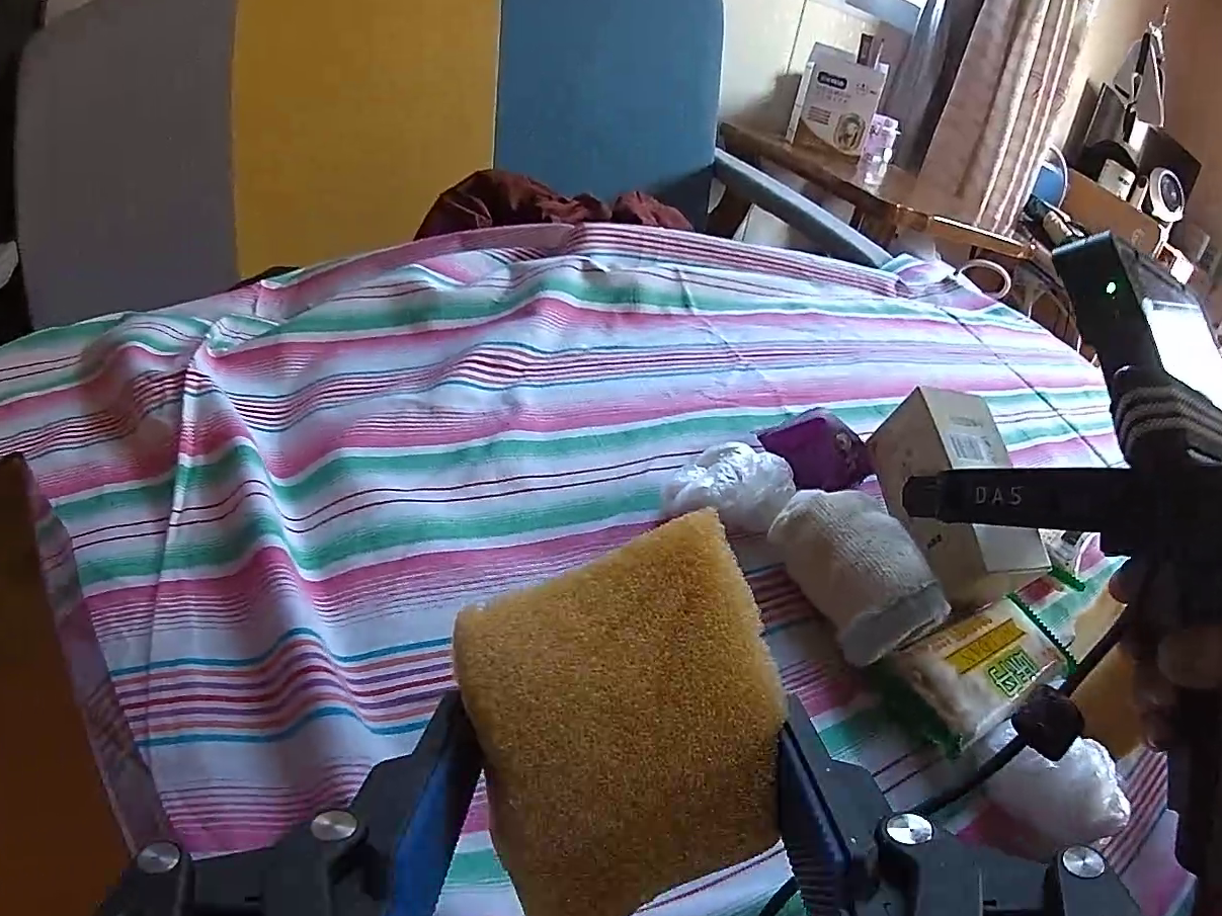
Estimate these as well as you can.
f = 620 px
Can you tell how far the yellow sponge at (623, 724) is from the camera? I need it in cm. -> 10.3 cm
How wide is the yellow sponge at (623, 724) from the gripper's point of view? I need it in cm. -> 5.5 cm
